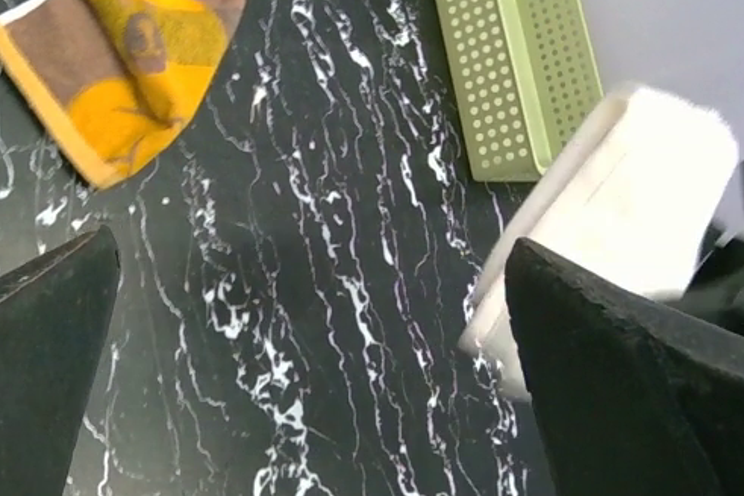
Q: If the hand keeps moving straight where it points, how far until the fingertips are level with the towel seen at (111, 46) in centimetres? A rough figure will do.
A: Approx. 26 centimeters.
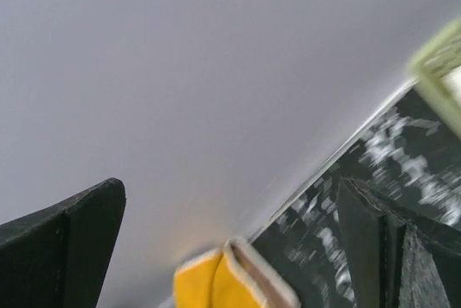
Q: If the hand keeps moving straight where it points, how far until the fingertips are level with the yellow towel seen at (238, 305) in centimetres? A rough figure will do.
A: Approx. 8 centimeters.
